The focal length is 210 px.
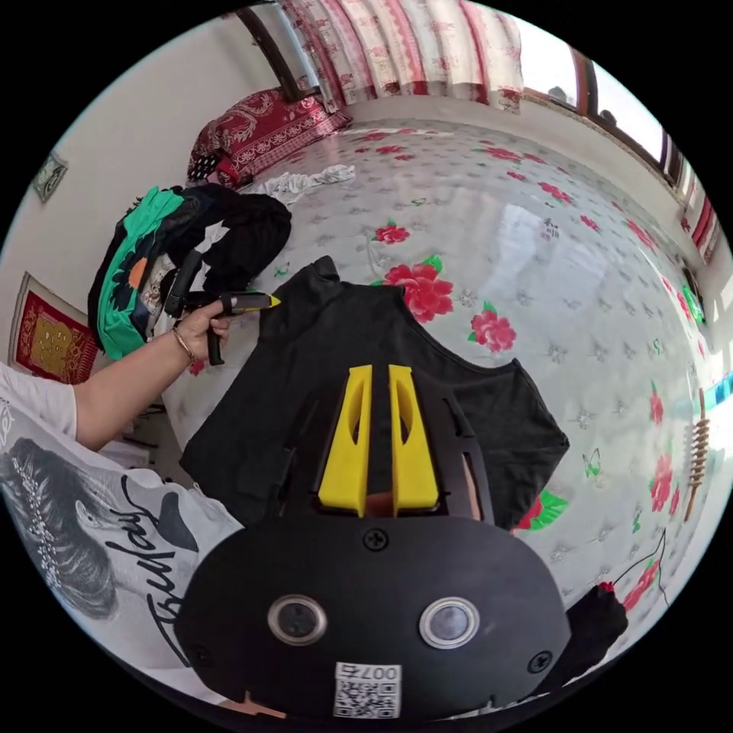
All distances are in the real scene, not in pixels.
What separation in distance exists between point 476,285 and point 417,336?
169 mm

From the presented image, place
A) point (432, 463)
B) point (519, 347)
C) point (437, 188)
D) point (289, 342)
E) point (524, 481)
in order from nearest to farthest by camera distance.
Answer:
point (432, 463) < point (524, 481) < point (519, 347) < point (289, 342) < point (437, 188)

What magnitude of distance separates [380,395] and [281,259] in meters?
0.459

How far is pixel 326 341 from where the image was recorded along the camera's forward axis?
0.372 meters

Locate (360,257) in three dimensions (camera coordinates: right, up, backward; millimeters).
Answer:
(-13, 267, -441)

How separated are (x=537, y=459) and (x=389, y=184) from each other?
0.833m

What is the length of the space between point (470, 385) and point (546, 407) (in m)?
0.141

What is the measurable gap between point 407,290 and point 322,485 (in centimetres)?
39.4

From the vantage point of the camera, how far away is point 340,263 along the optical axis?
1.463ft

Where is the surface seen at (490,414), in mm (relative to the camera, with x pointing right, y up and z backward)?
(187, -59, -288)

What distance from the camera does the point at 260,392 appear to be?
0.368 metres

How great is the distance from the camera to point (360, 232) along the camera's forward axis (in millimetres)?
472

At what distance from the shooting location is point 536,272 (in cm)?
34.7

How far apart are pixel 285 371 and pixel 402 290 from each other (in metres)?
0.259

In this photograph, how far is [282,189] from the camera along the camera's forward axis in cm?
65.7

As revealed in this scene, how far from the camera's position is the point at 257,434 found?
1.128 feet

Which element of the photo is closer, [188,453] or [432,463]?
[432,463]

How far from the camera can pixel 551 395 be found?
0.276 meters

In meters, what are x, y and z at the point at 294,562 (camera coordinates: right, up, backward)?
(-0.018, -0.046, -0.039)

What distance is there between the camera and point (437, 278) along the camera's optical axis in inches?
15.13

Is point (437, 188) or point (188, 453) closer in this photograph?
point (188, 453)

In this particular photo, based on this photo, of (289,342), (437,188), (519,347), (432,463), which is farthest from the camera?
(437,188)

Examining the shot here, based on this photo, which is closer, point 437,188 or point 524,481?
point 524,481
